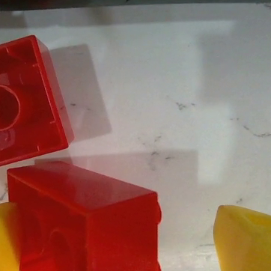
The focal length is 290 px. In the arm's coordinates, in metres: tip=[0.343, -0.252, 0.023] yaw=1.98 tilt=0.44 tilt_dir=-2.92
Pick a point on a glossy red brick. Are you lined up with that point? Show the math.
Glossy red brick: pixel (87, 242)
Where the gripper would land: (119, 219)
Error right in the image ~ -0.010 m
Error up in the image ~ 0.004 m
Image right, in the arm's axes = (cos(yaw), sin(yaw)) = (cos(1.98), sin(1.98)) = (-0.398, 0.917)
Image up, in the arm's axes = (-sin(yaw), cos(yaw)) = (-0.917, -0.398)
Move = error right * image right + error up * image up = -0.010 * (-0.398, 0.917) + 0.004 * (-0.917, -0.398) = (0.000, -0.011) m
Goal = tip + move = (0.343, -0.252) + (0.000, -0.011) = (0.343, -0.263) m
Length of the move = sqrt(0.000**2 + (-0.011)**2) = 0.011 m
Lined up (within 0.02 m)? 0.011 < 0.02, so yes
